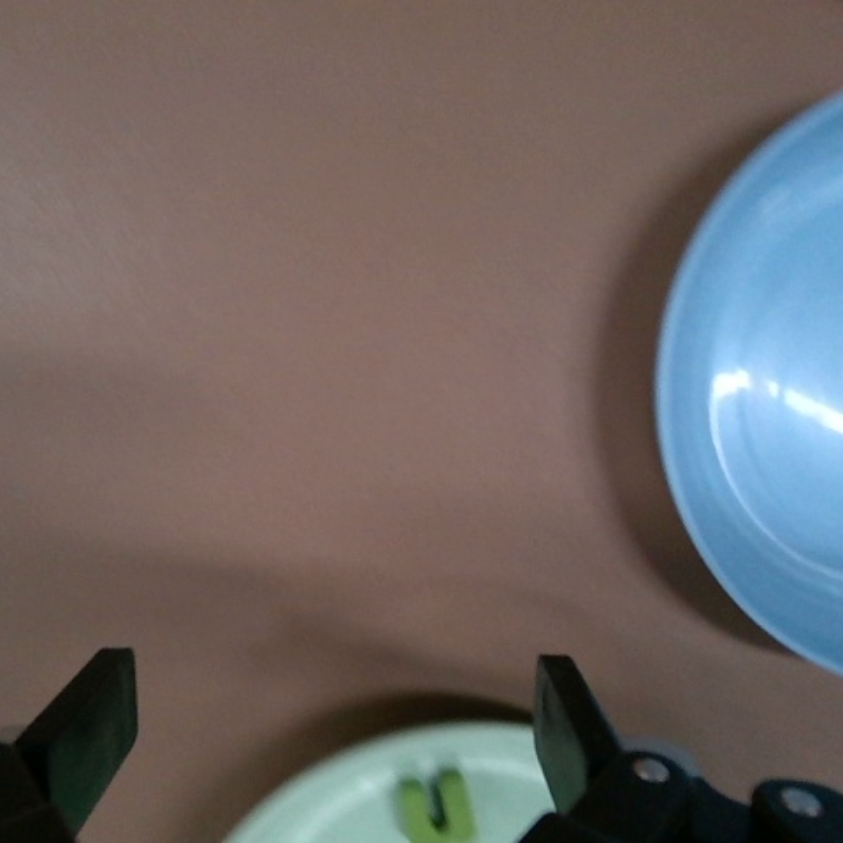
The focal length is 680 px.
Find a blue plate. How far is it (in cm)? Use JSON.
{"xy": [798, 369], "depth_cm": 23.4}
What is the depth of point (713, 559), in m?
0.21
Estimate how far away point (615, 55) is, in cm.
22.8
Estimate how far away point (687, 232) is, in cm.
23.3
